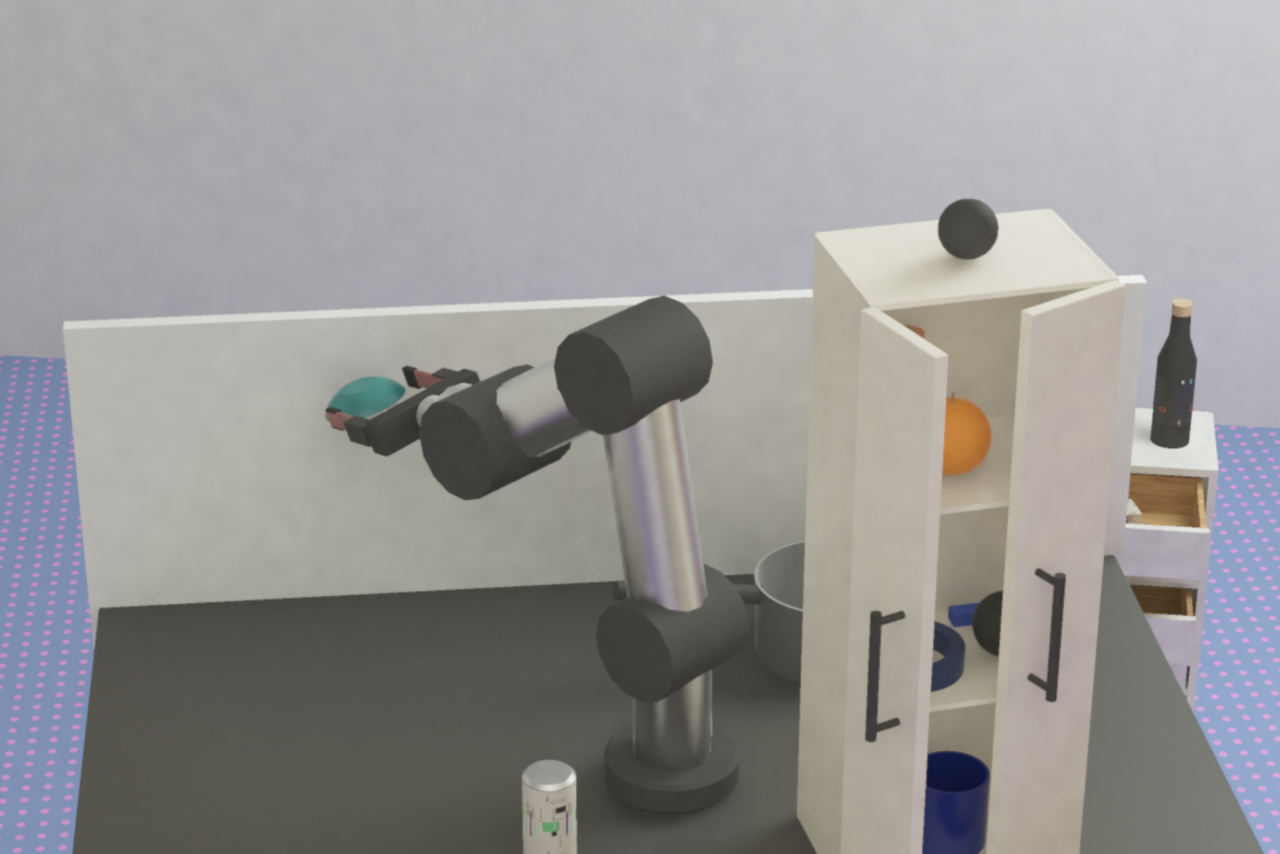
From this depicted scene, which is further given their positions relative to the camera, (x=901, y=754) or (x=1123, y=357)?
(x=1123, y=357)

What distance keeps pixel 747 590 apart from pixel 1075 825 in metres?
0.527

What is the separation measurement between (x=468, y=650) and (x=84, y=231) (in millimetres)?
2647

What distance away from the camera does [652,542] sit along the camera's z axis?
3027 mm

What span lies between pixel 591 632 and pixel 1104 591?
0.613m

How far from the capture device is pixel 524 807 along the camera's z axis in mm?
2961

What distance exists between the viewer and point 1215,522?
536.7 centimetres

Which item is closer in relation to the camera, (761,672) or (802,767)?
(802,767)

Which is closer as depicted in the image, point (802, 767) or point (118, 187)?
point (802, 767)

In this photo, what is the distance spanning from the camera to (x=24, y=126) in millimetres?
5743

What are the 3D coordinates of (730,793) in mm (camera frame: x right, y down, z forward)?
(95, 386, 3152)

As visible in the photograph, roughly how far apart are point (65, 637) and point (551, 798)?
7.374ft

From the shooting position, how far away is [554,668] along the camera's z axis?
11.098 ft

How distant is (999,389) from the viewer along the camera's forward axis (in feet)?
9.685

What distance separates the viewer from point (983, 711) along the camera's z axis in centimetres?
312.4

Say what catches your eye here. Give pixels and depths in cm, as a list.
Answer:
- mug [955,803]: 300.9 cm
- bowl [367,396]: 331.1 cm

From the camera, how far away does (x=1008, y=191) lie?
555.0cm

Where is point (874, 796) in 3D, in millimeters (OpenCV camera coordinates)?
(224, 353, 2855)
